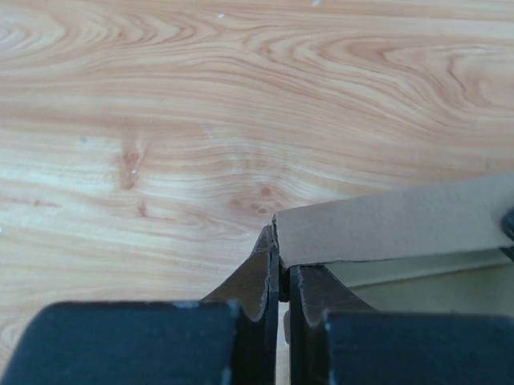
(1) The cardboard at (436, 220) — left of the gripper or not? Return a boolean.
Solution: false
